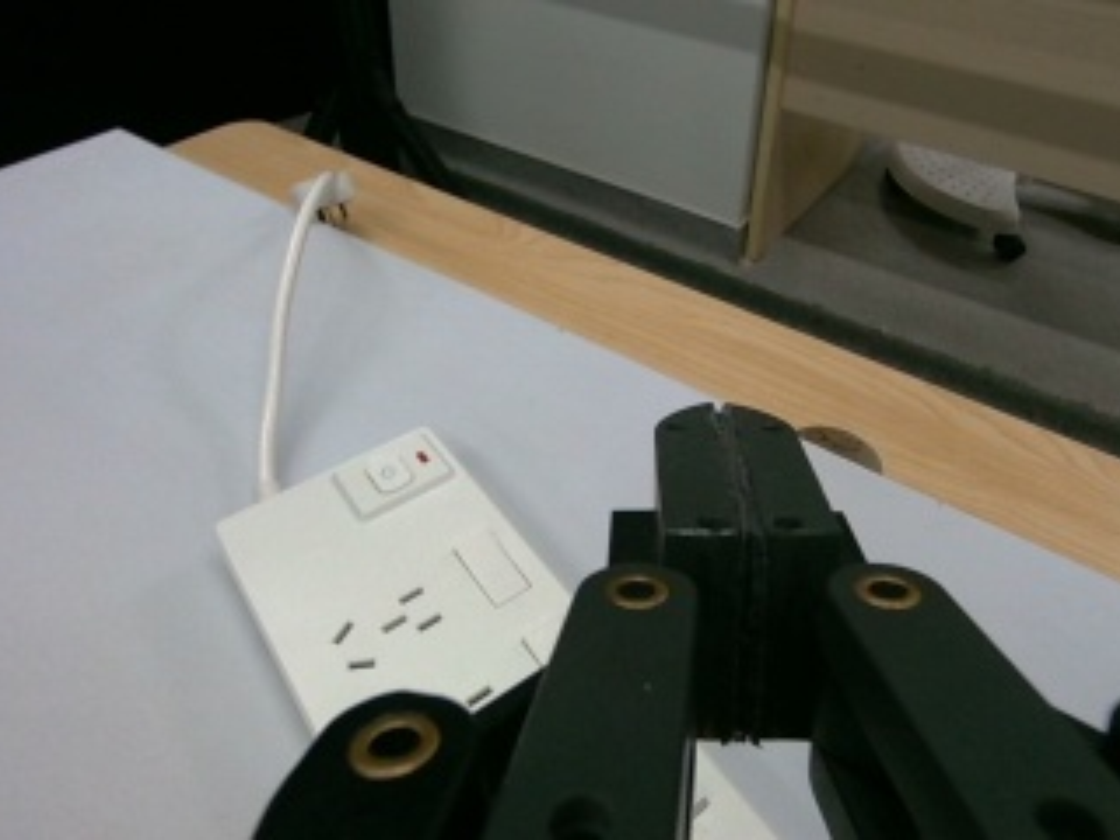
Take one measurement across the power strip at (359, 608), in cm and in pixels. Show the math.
Real size ≈ 8.3 cm
Endpoints: (274, 651), (515, 531)
Size in the image = √((515 - 274)² + (651 - 531)²) = 269 px
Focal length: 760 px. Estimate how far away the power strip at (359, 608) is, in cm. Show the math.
Distance from the camera = focal length × real size / size in the image = 760 × 8.3 / 269 = 23.4 cm
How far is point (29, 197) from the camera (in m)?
0.468
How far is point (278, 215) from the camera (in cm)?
46.3
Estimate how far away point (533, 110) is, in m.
1.604
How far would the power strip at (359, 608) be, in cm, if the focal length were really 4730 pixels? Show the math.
Distance from the camera = focal length × real size / size in the image = 4730 × 8.3 / 269 = 145.9 cm
